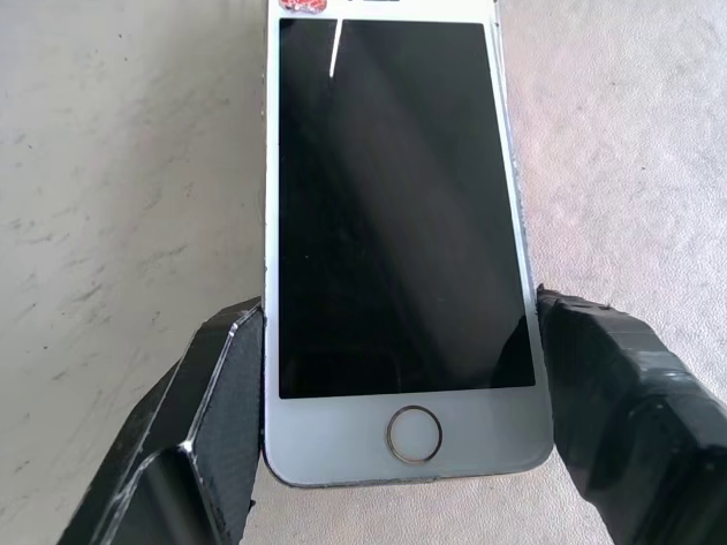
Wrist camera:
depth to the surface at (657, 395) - 0.061 metres
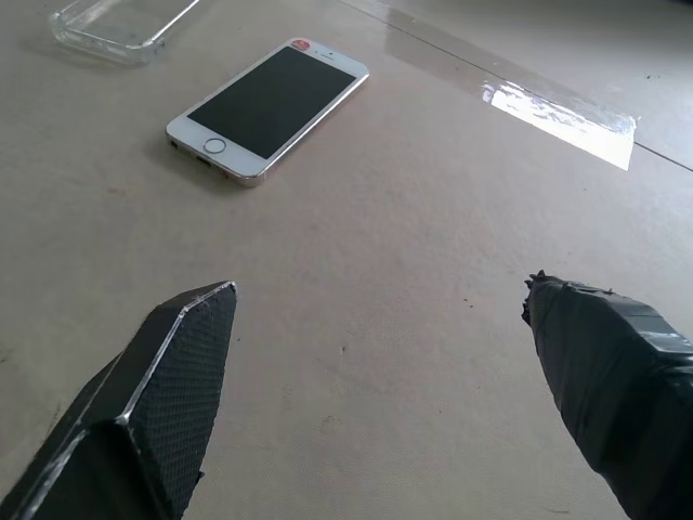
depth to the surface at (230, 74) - 0.255 metres
